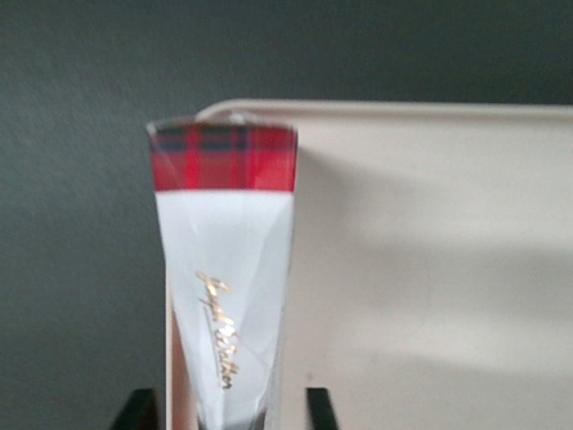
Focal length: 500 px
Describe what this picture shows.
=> A white package with gold script lettering and a red plaid end sits between dark gripper tips, over the edge of a cream tray on a dark surface.
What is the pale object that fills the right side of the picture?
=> A cream-coloured tray
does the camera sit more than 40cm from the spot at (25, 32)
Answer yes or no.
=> No.
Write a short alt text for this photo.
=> A white package with a red tartan end held over the edge of a pale tray.
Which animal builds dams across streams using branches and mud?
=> The beaver
